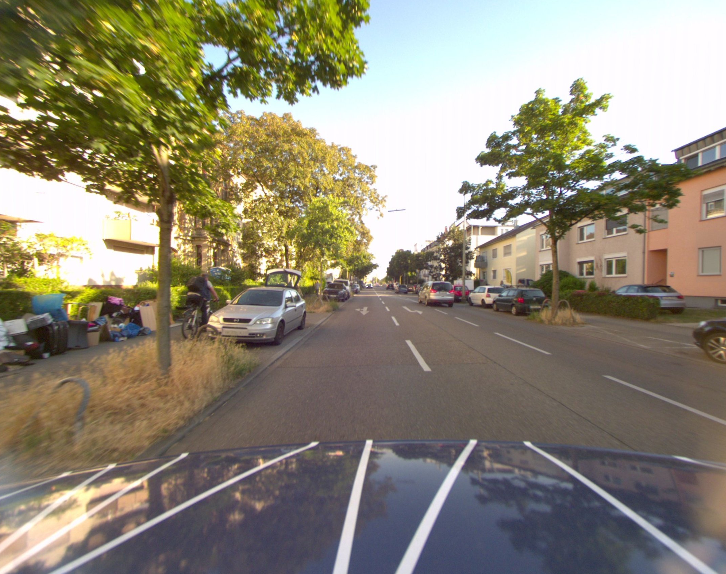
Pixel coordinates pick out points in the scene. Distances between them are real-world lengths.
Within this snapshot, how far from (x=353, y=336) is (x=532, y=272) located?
36480mm

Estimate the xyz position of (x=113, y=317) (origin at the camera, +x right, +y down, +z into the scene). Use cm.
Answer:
(-640, 78, 807)

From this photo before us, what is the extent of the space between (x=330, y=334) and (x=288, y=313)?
2.12 meters

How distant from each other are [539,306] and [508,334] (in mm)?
6128

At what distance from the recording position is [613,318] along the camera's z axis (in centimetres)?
1379

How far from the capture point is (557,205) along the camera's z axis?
10.1 m

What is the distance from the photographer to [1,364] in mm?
5169

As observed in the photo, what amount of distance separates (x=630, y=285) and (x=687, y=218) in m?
5.58

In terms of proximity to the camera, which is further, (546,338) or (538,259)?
(538,259)

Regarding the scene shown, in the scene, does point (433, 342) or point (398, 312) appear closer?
point (433, 342)

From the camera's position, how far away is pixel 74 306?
7.54 meters

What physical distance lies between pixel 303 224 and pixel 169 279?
9.44 meters

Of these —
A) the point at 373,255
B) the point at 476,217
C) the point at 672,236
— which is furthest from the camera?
the point at 373,255

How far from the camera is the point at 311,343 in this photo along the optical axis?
8.66 metres

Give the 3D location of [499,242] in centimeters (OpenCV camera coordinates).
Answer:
(1988, -637, 4410)

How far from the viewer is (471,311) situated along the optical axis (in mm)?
18150

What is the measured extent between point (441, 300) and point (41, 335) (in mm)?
17346

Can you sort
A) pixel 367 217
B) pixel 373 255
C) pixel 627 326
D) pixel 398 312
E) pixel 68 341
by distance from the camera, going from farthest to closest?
pixel 373 255 → pixel 367 217 → pixel 398 312 → pixel 627 326 → pixel 68 341

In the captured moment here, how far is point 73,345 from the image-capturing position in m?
6.62

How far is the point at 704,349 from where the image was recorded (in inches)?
246

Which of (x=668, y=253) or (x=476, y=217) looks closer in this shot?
(x=476, y=217)

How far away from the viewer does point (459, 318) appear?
45.7ft

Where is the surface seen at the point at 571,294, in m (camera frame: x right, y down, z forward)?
(11.66, 0.43, 16.89)
